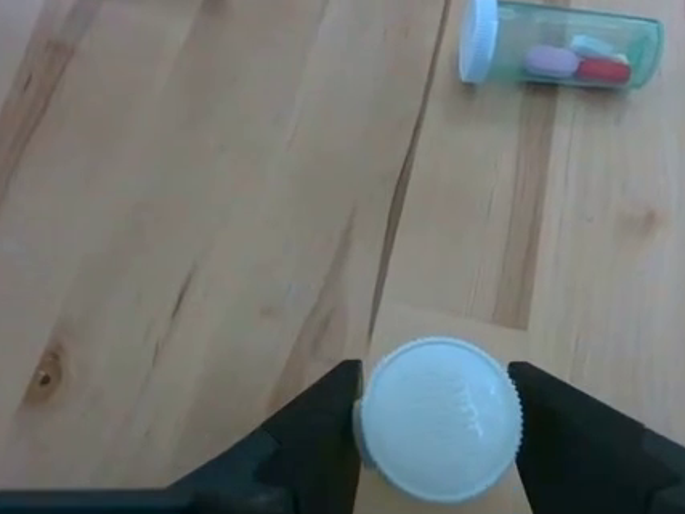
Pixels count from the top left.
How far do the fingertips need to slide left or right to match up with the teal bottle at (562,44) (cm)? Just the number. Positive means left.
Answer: -4.7
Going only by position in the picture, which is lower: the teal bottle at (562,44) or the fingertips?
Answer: the fingertips
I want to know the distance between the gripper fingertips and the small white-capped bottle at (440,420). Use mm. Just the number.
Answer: 30
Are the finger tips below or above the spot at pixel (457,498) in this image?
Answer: above
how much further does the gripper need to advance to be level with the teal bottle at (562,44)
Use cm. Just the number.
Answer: 9.3
